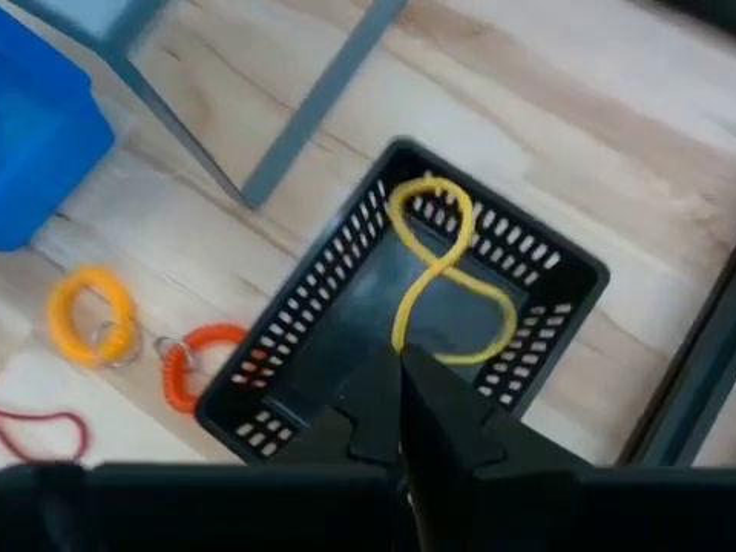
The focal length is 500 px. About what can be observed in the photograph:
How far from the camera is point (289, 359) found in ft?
0.838

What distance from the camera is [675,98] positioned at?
0.290m

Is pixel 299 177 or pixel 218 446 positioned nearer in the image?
pixel 218 446

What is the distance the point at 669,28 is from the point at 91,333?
1.236ft

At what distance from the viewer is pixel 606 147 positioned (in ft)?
0.934

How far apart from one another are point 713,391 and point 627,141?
0.458 ft

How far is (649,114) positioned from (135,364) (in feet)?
1.048

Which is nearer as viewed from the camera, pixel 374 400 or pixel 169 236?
pixel 374 400

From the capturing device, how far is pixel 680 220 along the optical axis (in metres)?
0.276

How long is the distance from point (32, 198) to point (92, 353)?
87 mm

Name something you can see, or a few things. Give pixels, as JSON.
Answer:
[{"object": "black mesh bin", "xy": [318, 345]}]

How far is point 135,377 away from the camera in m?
0.262

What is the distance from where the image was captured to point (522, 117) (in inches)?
11.39

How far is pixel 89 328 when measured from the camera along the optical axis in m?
0.268

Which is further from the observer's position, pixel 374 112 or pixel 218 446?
pixel 374 112

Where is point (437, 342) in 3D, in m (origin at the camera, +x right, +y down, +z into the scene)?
(0.036, 0.035, 0.262)

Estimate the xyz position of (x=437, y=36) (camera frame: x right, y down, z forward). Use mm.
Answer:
(42, -144, 301)

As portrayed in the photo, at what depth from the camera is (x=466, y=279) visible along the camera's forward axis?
0.263 meters
